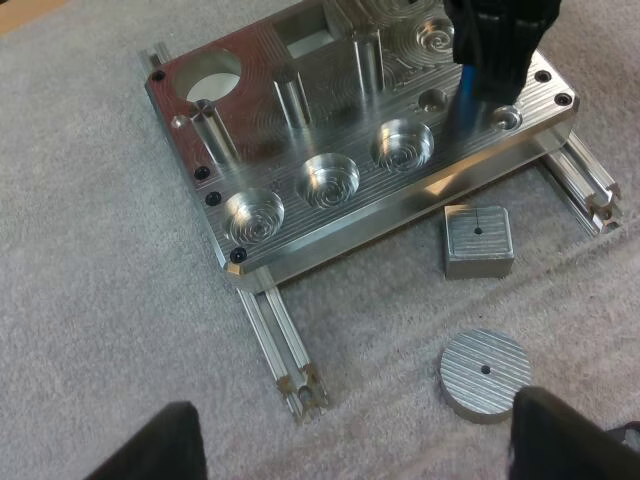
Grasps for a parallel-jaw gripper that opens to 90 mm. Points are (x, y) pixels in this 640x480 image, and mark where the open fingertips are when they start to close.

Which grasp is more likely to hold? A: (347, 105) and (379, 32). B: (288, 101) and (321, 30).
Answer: A

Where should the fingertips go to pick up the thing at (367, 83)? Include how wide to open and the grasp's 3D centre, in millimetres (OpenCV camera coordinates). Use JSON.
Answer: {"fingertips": [[339, 74], [399, 65]], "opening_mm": 39, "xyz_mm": [24, -117, 395]}

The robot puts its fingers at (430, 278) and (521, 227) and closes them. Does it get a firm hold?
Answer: Yes

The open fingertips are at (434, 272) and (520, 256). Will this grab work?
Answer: Yes

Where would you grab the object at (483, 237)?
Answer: [[426, 265], [520, 232]]

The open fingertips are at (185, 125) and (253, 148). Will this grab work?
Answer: Yes

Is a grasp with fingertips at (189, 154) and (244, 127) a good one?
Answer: Yes

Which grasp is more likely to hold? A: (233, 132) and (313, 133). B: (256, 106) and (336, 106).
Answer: B

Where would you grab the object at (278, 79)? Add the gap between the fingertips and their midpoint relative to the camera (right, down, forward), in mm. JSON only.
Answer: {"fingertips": [[271, 125], [318, 91]], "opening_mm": 39, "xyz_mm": [-24, -91, 390]}

